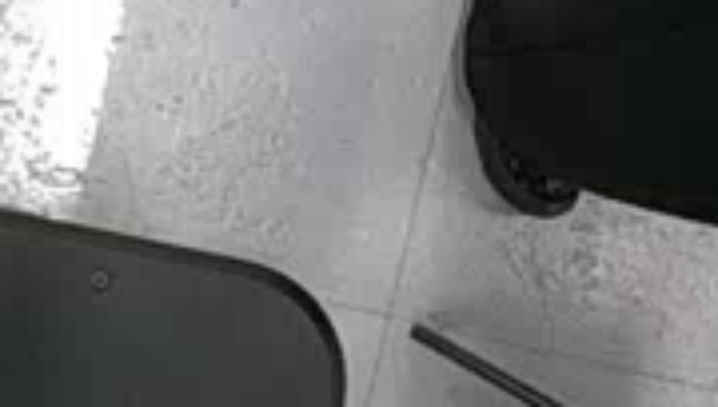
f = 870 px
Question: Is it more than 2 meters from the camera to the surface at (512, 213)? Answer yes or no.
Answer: No

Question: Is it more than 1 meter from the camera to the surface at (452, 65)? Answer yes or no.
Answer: No

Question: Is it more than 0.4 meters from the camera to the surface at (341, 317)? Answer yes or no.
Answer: Yes

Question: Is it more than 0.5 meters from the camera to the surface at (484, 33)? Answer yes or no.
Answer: Yes

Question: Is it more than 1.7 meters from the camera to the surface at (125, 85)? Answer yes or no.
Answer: No

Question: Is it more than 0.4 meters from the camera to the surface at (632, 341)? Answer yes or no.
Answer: Yes

